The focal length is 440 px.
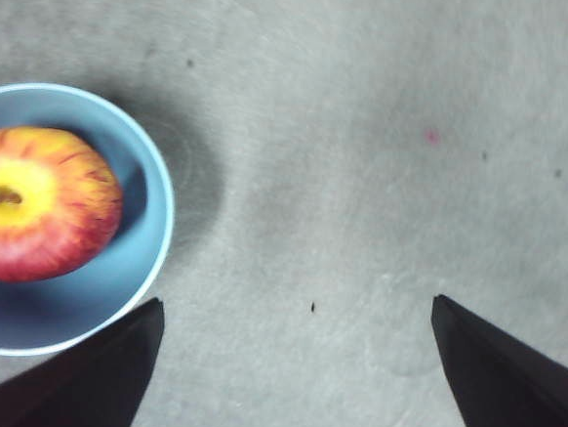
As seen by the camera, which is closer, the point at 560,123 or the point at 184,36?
the point at 184,36

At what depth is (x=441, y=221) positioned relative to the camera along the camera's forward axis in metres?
0.28

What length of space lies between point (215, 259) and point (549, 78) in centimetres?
25.5

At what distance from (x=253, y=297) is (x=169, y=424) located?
0.267 feet

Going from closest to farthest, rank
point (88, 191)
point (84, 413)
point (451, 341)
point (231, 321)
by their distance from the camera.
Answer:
1. point (84, 413)
2. point (451, 341)
3. point (88, 191)
4. point (231, 321)

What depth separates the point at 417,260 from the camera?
273 millimetres

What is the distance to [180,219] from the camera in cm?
26.1

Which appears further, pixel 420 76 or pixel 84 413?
pixel 420 76

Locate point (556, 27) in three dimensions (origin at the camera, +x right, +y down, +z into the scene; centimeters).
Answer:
(19.1, -13.0, 30.1)

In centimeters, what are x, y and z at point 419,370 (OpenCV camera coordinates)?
(8.2, 9.5, 26.6)

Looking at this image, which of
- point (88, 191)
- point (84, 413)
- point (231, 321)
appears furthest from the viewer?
point (231, 321)

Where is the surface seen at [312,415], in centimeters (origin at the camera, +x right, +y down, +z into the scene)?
(1.7, 11.6, 25.6)

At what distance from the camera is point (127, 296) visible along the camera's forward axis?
207 millimetres

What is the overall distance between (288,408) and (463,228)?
0.15 meters

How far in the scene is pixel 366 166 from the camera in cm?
27.5

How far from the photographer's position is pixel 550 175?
11.35 inches

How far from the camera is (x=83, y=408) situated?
0.09 metres

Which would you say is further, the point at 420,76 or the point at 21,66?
the point at 420,76

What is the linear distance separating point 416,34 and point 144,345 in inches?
10.37

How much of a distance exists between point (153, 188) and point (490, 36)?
242 millimetres

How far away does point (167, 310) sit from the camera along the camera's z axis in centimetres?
25.5

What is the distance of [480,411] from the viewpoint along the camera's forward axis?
3.78 inches

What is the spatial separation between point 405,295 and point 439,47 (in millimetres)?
165
